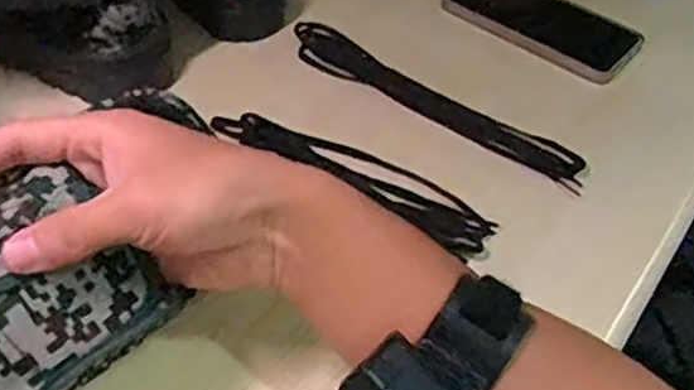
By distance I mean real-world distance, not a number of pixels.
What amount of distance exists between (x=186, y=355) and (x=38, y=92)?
0.24m

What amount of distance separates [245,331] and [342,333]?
8.0 centimetres

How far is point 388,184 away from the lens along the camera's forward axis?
0.50m

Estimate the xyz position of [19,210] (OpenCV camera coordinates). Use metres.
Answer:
(-0.135, 0.006, 0.340)

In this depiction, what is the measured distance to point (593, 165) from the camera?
1.708 ft

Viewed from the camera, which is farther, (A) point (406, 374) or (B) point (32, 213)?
(B) point (32, 213)

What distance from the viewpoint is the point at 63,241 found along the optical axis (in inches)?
12.86

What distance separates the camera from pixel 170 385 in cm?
39.4

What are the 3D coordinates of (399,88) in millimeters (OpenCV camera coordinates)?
(39, -77, 568)

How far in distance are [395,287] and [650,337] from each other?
1.196ft

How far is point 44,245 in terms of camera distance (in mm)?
327

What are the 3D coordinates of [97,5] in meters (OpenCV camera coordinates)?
(-0.150, -0.116, 0.490)

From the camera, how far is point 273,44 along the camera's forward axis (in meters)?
0.59

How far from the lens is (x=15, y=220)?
339mm

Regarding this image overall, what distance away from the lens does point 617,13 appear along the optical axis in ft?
3.57

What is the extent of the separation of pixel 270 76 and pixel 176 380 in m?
0.25

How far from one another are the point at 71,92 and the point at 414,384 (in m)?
0.35

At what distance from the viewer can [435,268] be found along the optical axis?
0.35 m

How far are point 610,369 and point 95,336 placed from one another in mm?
222
